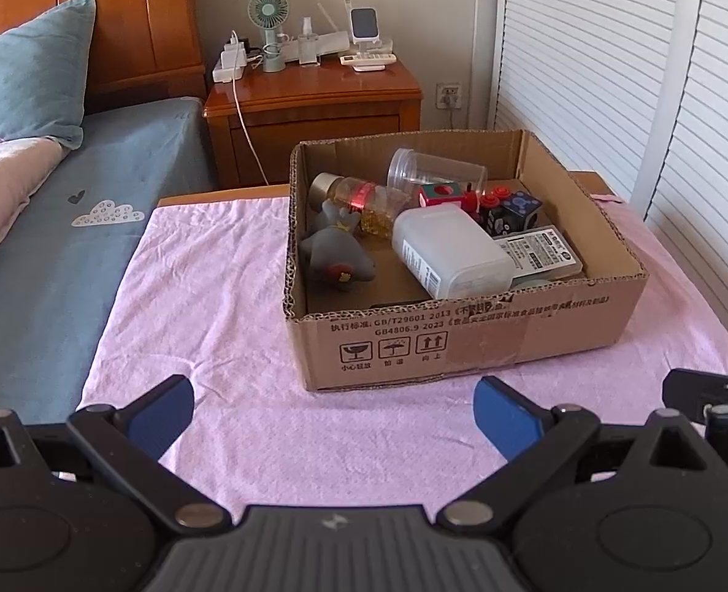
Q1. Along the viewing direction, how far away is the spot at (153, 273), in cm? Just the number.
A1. 40.8

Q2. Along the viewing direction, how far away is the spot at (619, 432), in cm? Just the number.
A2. 8.6

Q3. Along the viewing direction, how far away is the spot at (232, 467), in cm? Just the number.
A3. 27.4

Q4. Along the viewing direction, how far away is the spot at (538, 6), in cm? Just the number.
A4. 91.2

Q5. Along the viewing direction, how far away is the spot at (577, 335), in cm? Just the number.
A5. 30.6

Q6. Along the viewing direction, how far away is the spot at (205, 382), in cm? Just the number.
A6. 32.0

